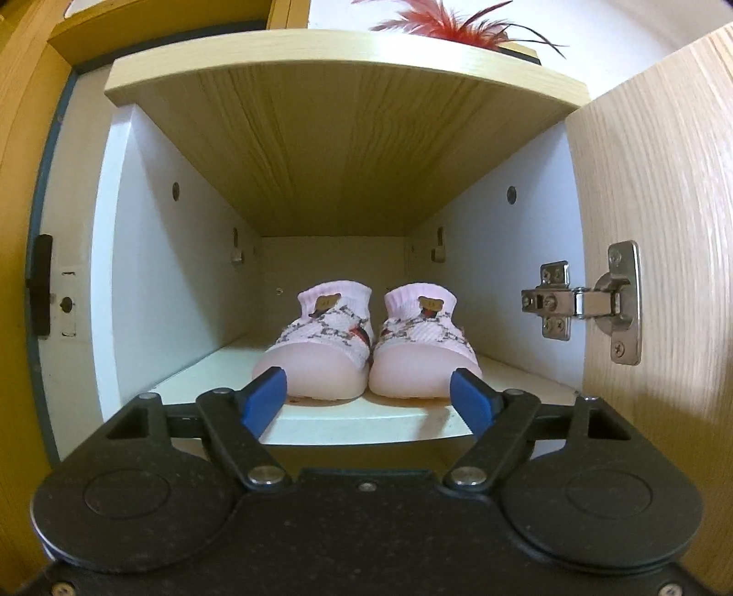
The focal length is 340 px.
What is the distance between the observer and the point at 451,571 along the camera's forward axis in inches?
1.41

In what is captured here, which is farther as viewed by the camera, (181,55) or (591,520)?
(181,55)

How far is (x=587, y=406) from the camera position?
0.083 m

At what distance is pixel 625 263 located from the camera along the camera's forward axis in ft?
0.431

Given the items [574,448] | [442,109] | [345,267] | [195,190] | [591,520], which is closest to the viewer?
[591,520]

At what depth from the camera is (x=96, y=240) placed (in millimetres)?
118

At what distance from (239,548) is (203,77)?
165 mm

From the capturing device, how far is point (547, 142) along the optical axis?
0.173 meters

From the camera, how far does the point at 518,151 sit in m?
0.203

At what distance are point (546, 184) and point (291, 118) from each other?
6.19 inches

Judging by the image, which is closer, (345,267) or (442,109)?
(442,109)

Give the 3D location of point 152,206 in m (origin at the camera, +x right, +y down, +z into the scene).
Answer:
(-0.124, -0.056, 0.156)

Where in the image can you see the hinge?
[582,300]

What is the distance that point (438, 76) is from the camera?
12.7 cm

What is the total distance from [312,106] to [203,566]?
0.605ft

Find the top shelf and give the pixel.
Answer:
(358, 420)

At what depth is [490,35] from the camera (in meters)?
0.175

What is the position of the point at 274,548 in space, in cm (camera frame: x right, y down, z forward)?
(-1.5, 3.6, 3.9)

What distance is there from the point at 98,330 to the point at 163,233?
0.256ft
